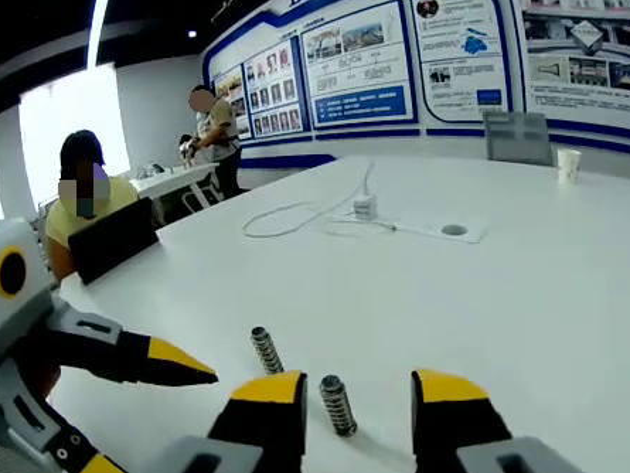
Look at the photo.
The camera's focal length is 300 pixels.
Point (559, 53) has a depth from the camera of 1110 millimetres.
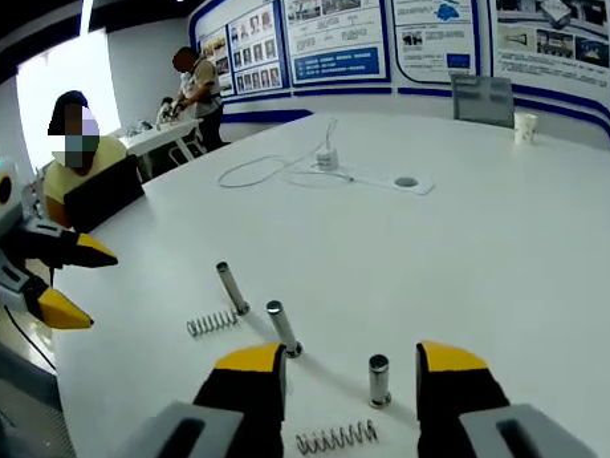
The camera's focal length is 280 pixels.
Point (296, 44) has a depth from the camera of 2460 millimetres.
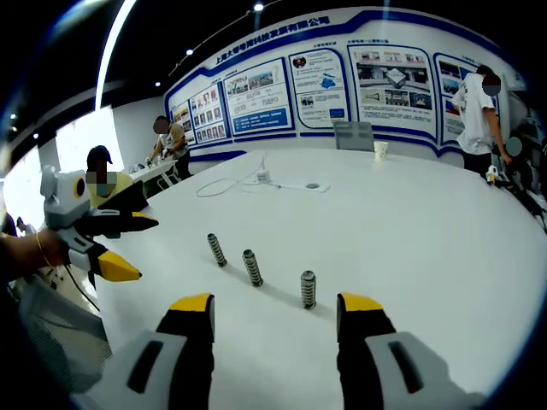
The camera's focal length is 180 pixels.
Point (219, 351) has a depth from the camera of 145 millimetres.
